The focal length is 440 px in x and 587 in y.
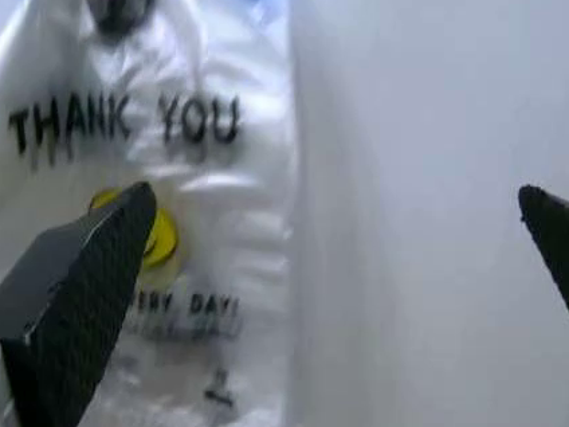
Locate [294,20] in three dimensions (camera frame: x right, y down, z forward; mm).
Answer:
(10, -140, 417)

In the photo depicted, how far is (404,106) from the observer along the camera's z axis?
1.376 feet

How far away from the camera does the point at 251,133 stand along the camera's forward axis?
15.32 inches

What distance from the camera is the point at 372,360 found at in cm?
48.2

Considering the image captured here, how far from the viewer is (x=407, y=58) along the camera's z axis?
40.9 cm

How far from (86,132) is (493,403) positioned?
0.478 metres

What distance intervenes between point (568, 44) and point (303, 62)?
0.807 ft

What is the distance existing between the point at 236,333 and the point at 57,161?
0.216m

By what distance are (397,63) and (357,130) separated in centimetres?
6.1

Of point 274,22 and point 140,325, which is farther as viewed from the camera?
point 140,325

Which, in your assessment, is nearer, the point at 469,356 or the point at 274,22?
the point at 274,22

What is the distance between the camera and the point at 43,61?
0.381m

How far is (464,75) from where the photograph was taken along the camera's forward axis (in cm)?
40.7

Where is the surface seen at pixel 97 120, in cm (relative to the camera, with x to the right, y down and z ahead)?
(-18.3, -6.8, 42.4)

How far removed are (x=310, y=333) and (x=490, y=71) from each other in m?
0.272

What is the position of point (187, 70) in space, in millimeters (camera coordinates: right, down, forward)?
(-89, -98, 397)

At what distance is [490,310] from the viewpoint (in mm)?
455

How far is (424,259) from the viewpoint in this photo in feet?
1.480

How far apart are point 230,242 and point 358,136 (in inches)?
5.86

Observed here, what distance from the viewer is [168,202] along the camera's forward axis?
424 millimetres
